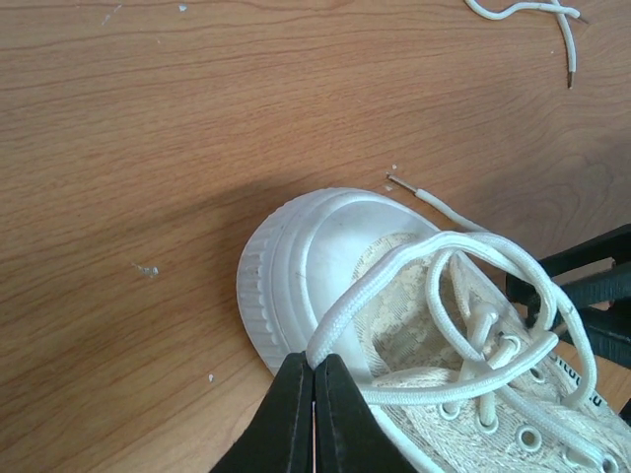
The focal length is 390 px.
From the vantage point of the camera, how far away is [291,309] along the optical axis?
130 mm

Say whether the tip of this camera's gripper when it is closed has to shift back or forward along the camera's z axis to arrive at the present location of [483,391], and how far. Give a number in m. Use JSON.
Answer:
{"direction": "forward", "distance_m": 0.026}

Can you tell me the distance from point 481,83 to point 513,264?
0.193 meters

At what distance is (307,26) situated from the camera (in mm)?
227

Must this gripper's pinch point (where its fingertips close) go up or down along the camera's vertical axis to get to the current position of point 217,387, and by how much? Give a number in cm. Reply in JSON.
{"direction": "down", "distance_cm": 2.6}

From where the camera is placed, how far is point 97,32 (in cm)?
17.4

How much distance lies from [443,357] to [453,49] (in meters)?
0.234

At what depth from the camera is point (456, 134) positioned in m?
0.257

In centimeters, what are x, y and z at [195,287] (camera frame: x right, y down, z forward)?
(-4.9, 2.1, 16.2)

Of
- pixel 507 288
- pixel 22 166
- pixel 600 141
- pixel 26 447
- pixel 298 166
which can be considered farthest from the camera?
pixel 600 141

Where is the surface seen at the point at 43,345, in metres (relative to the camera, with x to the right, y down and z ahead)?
(-0.095, 0.038, 0.136)

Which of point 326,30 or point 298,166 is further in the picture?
point 326,30

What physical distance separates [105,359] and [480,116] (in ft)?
0.887

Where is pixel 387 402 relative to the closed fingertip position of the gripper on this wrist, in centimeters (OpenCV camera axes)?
(2.3, 1.6, 2.2)

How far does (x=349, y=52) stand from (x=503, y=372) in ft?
0.648

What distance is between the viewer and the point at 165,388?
14.7 centimetres

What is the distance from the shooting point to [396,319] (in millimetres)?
147

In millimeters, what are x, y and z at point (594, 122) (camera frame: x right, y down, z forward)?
(249, -102, 336)

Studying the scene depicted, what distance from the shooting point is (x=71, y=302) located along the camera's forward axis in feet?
0.468

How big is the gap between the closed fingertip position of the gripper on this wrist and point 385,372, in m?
0.050

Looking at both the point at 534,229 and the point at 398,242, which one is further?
the point at 534,229

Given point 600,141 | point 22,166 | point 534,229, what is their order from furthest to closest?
point 600,141, point 534,229, point 22,166

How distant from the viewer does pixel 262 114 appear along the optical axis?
19.9 cm

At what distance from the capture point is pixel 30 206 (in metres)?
0.145

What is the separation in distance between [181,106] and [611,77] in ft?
1.361

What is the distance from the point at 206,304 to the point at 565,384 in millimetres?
146

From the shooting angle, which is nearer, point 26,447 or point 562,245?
point 26,447
